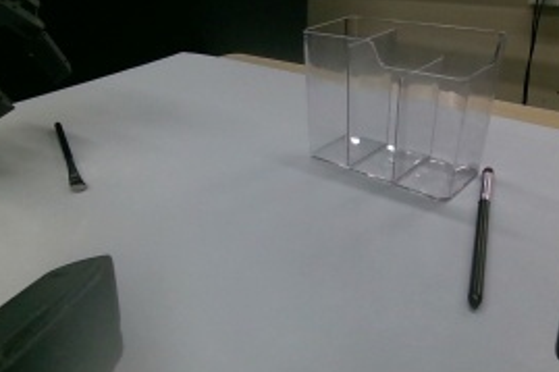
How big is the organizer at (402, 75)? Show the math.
Actual size ≈ 12.9 cm
Opposite edges: (309, 96), (488, 117)
Size in the image = sqrt((488 - 309)^2 + (117 - 96)^2) = 180 px
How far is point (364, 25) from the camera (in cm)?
34.8
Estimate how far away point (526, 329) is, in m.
0.220
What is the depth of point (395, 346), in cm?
21.6
